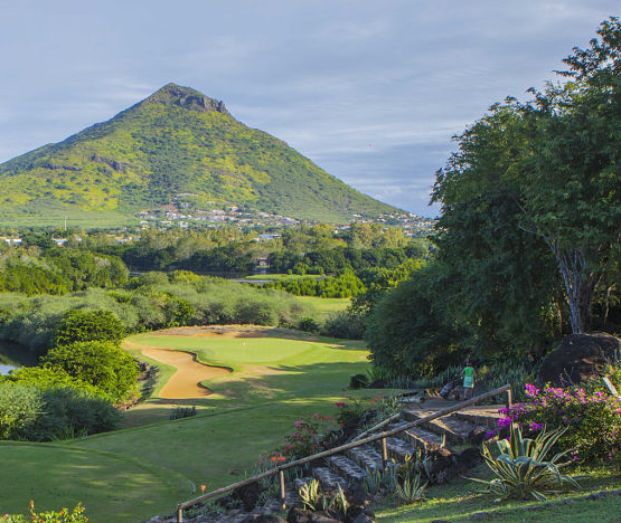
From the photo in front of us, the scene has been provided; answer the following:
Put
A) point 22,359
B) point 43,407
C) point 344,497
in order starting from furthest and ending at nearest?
point 22,359 > point 43,407 > point 344,497

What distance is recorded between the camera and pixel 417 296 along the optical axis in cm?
2827

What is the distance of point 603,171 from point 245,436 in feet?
32.5

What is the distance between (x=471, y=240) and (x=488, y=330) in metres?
2.73

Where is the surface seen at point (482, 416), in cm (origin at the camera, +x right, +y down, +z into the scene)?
(269, 243, 1077)

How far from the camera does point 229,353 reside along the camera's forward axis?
1818 inches

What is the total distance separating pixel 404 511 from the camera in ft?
27.6

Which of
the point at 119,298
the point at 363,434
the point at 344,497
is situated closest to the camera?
the point at 344,497

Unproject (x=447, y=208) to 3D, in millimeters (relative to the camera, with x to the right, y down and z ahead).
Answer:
(4345, -1654, 22645)

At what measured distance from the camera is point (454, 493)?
29.0 feet

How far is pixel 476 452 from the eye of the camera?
9716 mm

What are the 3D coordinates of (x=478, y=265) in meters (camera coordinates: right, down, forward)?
(4.70, 0.14, 19.77)

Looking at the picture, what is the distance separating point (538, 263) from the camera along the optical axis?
1973 centimetres

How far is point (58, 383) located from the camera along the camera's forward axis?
31621 mm

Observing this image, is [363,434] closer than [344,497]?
No

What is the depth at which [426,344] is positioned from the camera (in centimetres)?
2698

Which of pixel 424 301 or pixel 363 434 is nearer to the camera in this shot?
pixel 363 434

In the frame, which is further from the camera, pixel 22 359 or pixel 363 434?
pixel 22 359

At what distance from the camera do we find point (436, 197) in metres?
27.6

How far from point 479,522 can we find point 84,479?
7.57 metres

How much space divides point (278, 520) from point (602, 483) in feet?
12.1

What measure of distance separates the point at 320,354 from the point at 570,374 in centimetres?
3607

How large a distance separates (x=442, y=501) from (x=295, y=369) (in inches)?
1222
